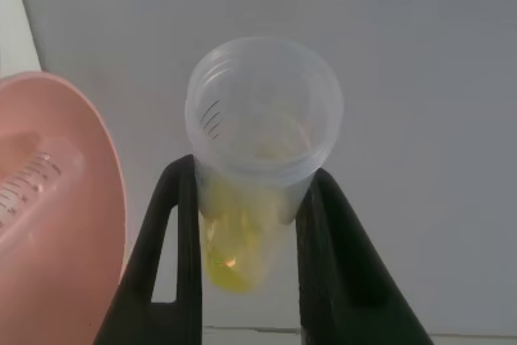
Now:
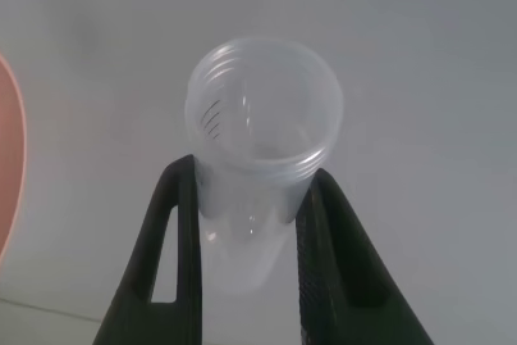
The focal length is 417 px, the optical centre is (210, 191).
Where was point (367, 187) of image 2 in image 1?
[477, 112]
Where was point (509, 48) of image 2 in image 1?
out of view
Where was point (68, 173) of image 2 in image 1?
hidden
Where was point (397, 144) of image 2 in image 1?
[496, 52]
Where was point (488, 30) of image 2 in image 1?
out of view
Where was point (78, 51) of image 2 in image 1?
[146, 73]
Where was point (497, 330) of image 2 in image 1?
out of view
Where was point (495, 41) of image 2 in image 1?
out of view
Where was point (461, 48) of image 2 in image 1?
out of view
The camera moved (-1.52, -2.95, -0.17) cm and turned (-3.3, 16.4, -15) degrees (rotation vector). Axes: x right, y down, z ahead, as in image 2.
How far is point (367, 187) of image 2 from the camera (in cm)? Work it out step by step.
In image 1: (477, 112)
Lens distortion: small
With the camera's turn undone = (477, 112) rotated by (3.3, -16.4, 15) degrees = (346, 148)
Parallax in y = 148 - 187 = -39 px
Pixels from centre = 148 - 191 = -43 px
Depth = (focal length * move down - pixels from centre * move ahead) / parallax = (417 * (-2.95) - (-43) * (-0.17)) / (-39) = (-1230.15 - 7.31) / (-39) = -1237.46 / (-39) = 31.7 cm
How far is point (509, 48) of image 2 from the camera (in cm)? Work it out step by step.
In image 1: out of view, so can't triangulate
Estimated depth ~ 26.2 cm
